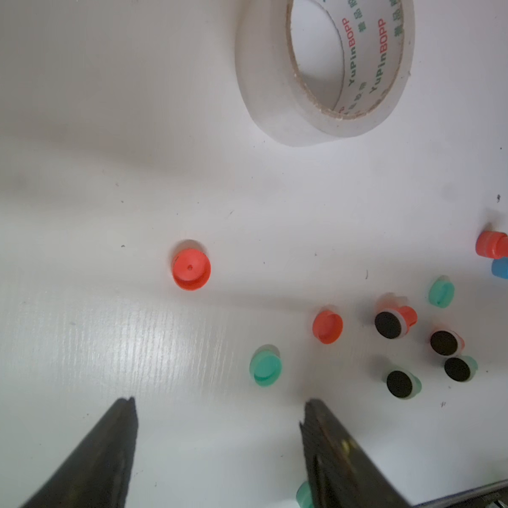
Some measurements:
If your gaze crosses the photo side to side and lands on the tape roll later than the red cap at (191, 263), which edge is it heading toward, left or right? Answer in JSON. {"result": "right"}
If the image is given a quarter turn clockwise, would the red cap at (191, 263) end up above or below the tape roll? Answer in JSON. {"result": "above"}
Printing this photo line by line beginning at the top, would the red cap at (191, 263) start printing earlier than the tape roll? Answer in JSON. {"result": "no"}
